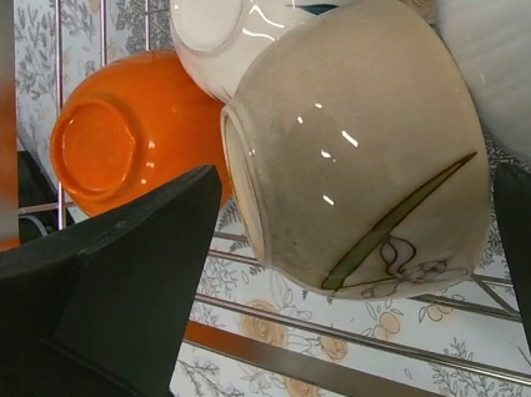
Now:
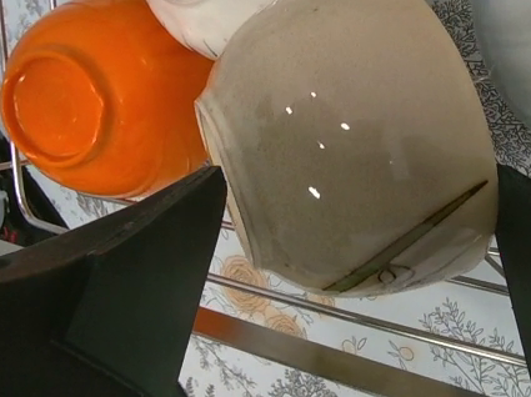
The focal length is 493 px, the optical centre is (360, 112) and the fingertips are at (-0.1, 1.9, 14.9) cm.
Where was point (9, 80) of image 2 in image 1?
[60, 124]
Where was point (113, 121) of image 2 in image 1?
[142, 160]
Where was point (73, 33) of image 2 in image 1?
[116, 84]
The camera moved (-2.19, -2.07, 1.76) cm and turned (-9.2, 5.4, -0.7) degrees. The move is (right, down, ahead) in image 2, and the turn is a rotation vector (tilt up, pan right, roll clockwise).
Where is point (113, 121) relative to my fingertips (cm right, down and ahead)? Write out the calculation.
In image 1: (142, 160)
Lens distortion: small
With the camera's turn undone = (142, 160) rotated by (9.2, -5.4, 0.7) degrees = (84, 78)
Shift in y = 78 - 121 = -43 px
Pixels from centre = 78 - 112 = -34 px
Depth = (focal length × move down - pixels from centre × move ahead) / shift = (493 × (-2.07) - (-34) × 1.76) / (-43) = (-1020.51 - (-59.84)) / (-43) = -960.67 / (-43) = 22.3 cm
Right of the camera = (x - centre x) × depth / focal length = (113 - 360) × 22.3 / 493 = -11.2 cm
Down from the camera = (y - centre y) × depth / focal length = (121 - 112) × 22.3 / 493 = 0.4 cm
From the fingertips = (right, down, depth) - fingertips = (-11.2, 0.4, 22.3) - (-0.1, 1.9, 14.9) = (-11.1, -1.5, 7.4) cm
Would the fingertips close on that exact spot? no
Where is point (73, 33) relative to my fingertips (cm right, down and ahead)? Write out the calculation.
In image 1: (116, 84)
Lens distortion: small
With the camera's turn undone = (116, 84) rotated by (9.2, -5.4, 0.7) degrees = (49, -4)
Shift in y = -4 - 33 = -37 px
Pixels from centre = -4 - 112 = -116 px
Depth = (focal length × move down - pixels from centre × move ahead) / shift = (493 × (-2.07) - (-116) × 1.76) / (-37) = (-1020.51 - (-204.16)) / (-37) = -816.35 / (-37) = 22.1 cm
Right of the camera = (x - centre x) × depth / focal length = (73 - 360) × 22.1 / 493 = -12.9 cm
Down from the camera = (y - centre y) × depth / focal length = (33 - 112) × 22.1 / 493 = -3.5 cm
From the fingertips = (right, down, depth) - fingertips = (-12.9, -3.5, 22.1) - (-0.1, 1.9, 14.9) = (-12.8, -5.4, 7.2) cm
Would the fingertips close on that exact spot? no
